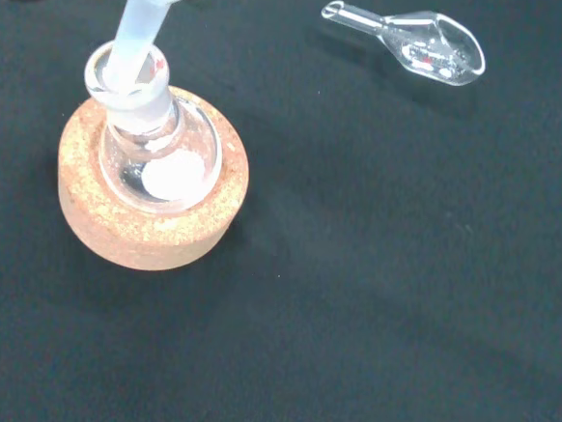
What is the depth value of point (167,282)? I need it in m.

Roughly 0.257 m.

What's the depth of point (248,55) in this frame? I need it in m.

Roughly 0.327 m.

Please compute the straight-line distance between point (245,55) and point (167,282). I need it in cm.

Roughly 13.9 cm.

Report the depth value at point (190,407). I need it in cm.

Roughly 23.9 cm.

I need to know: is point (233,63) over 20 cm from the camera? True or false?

True.

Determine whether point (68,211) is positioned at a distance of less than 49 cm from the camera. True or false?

True.

